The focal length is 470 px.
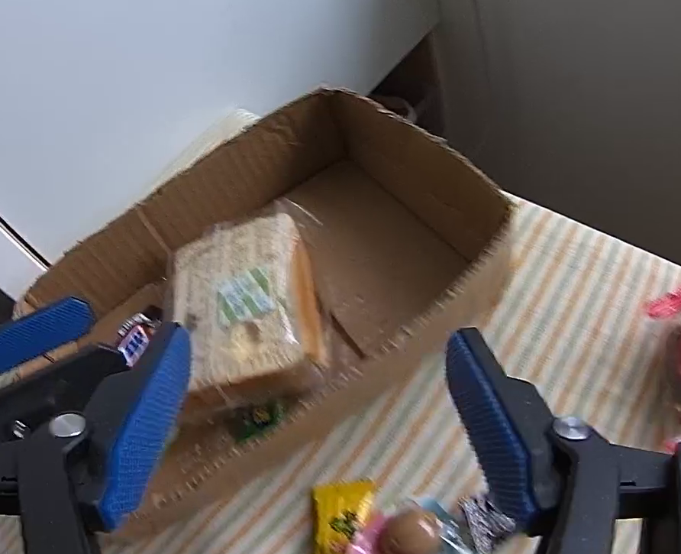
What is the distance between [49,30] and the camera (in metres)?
0.255

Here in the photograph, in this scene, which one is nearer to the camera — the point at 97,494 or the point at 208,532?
the point at 97,494

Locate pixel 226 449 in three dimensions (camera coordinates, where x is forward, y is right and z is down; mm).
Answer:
(232, -58, 93)

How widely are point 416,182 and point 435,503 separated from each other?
0.177m

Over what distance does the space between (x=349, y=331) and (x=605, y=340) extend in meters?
0.139

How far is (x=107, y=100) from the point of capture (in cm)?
32.1

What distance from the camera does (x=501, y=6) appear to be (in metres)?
0.536

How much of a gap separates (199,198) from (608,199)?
2.146ft

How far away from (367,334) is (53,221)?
0.268 meters

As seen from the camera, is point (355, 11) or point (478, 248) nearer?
point (478, 248)

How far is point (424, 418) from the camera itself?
0.742 feet

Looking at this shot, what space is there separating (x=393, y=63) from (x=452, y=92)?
0.177 m

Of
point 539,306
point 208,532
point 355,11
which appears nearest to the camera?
point 208,532

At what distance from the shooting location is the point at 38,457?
64 mm

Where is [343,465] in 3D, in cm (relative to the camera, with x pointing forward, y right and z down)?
(22.3, 0.3, 9.5)

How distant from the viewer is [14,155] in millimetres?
279

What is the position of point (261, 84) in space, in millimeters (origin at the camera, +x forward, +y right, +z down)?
(439, -79, -192)

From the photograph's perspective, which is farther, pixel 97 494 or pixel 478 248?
pixel 478 248

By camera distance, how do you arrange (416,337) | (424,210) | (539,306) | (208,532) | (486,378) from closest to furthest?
(486,378) → (416,337) → (208,532) → (539,306) → (424,210)

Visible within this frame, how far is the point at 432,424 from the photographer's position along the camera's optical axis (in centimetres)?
22.3

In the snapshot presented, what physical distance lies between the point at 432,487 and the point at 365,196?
7.29 inches

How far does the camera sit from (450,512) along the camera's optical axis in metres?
0.196

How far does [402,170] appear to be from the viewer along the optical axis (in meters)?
0.276
